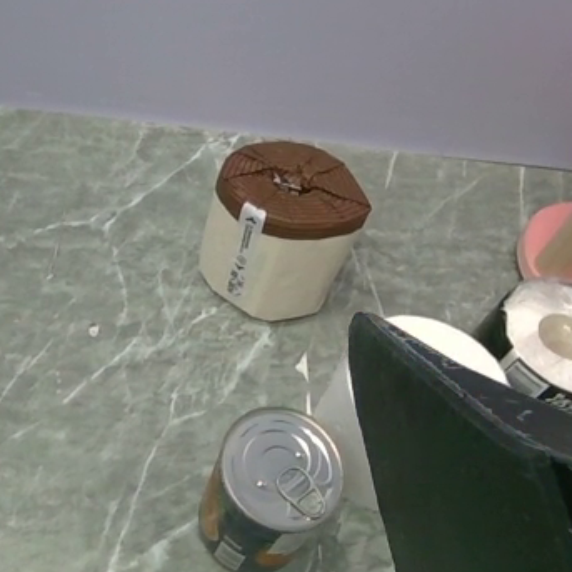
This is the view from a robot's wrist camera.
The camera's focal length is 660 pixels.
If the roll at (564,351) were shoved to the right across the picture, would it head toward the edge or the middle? the edge
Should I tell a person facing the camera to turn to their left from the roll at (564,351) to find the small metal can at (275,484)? no
